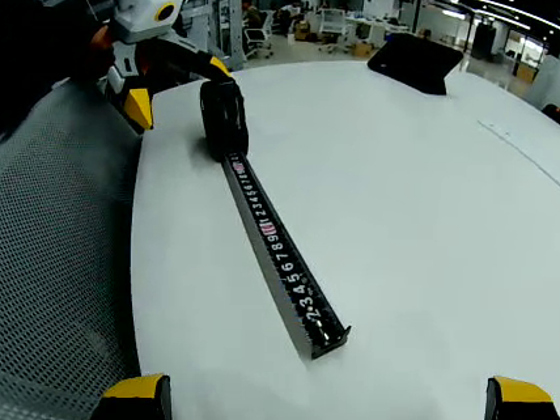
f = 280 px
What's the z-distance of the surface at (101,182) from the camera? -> It's 27.1 centimetres away.
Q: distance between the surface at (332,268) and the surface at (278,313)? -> Somewhere around 5.2 centimetres.
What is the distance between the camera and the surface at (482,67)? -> The surface at (482,67) sits about 370.1 centimetres away.
